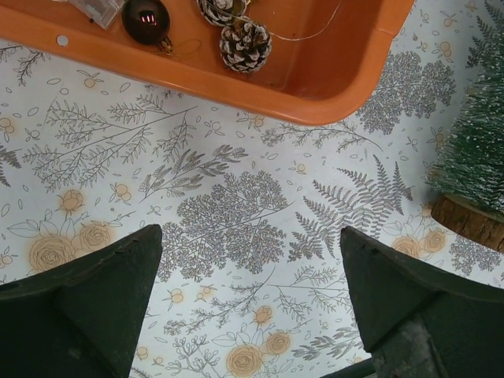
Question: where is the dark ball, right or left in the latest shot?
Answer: left

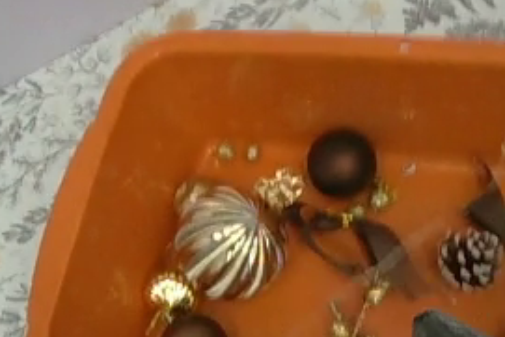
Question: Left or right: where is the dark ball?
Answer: right

